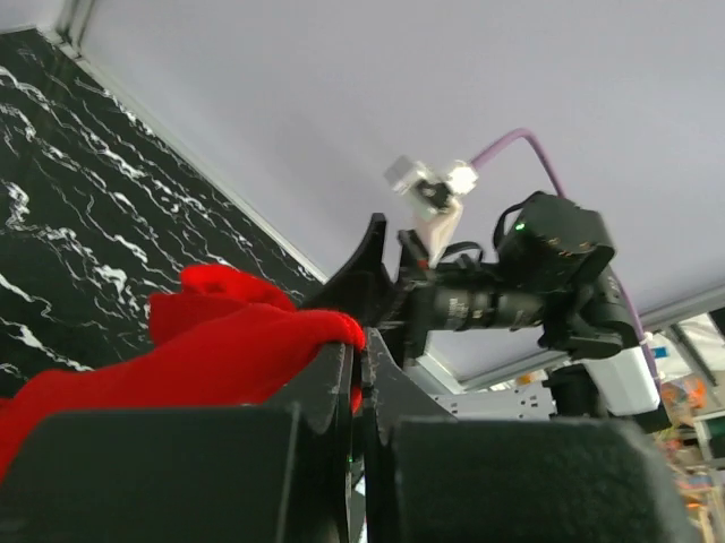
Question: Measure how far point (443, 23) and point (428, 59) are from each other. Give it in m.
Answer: roughly 0.049 metres

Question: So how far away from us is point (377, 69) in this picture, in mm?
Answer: 657 millimetres from the camera.

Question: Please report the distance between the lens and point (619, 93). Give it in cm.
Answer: Depth: 58.4 centimetres.

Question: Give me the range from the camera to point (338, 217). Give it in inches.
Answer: It's roughly 32.9 inches from the lens.

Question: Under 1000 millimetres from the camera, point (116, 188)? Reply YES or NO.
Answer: YES.

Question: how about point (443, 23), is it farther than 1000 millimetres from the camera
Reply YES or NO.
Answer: NO.

